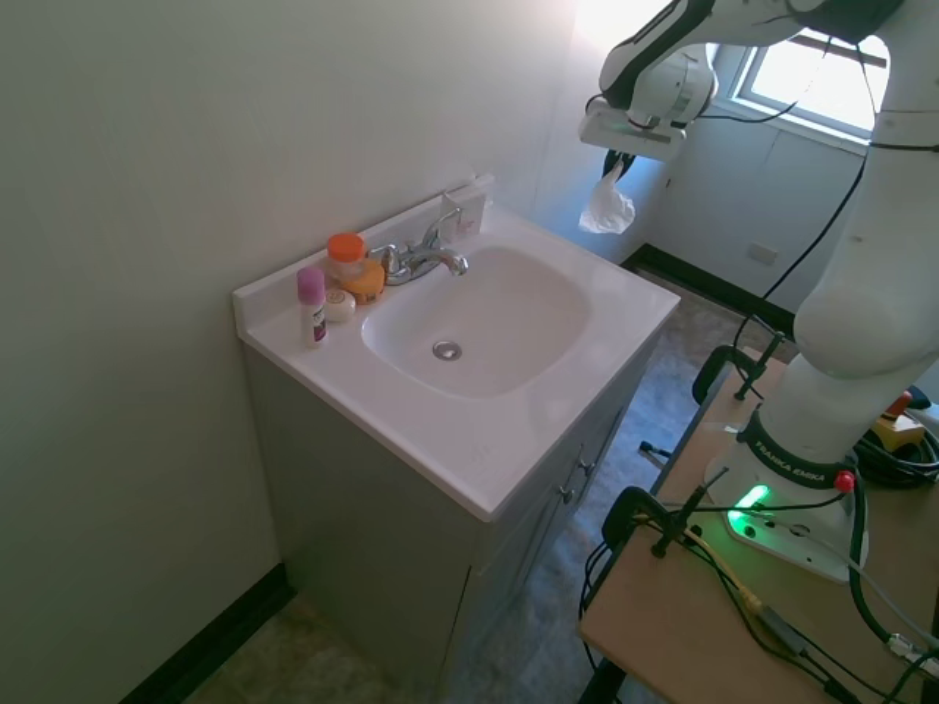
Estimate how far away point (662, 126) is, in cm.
104.6
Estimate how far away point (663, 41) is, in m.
0.778
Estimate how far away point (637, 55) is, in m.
0.830
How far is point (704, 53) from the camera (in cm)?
89.4
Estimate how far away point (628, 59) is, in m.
0.849
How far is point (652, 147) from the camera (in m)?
1.091
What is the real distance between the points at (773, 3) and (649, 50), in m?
0.174
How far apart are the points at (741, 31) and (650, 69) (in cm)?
14.1
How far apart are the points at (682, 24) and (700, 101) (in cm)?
17.5
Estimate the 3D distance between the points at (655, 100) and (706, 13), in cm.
17.6
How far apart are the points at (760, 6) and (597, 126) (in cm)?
39.8
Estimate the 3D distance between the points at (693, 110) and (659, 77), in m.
0.082
